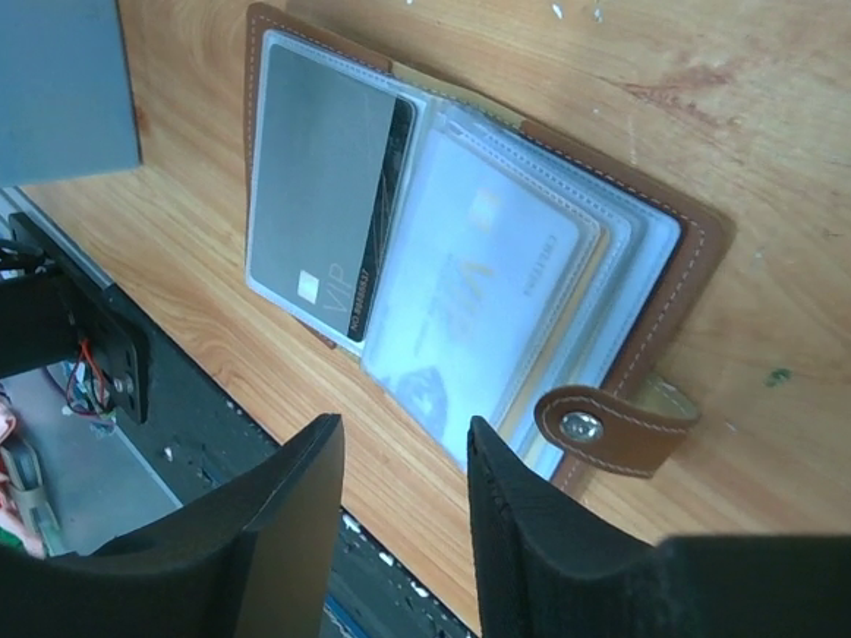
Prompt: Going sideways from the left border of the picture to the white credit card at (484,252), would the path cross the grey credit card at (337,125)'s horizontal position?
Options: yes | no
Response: yes

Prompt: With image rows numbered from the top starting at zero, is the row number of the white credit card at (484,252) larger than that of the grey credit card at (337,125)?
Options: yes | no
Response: yes

